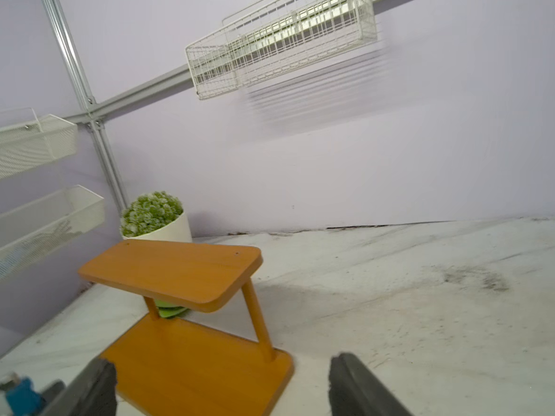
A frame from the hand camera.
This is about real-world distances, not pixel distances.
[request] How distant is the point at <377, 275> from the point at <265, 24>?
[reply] 44.8 centimeters
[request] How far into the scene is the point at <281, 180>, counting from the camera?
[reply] 70.1 centimeters
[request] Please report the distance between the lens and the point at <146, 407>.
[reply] 37.0 centimeters
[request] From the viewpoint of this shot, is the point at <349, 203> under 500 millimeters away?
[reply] nope
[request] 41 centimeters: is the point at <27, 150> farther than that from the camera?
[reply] yep
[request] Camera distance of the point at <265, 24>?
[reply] 57.9 centimeters
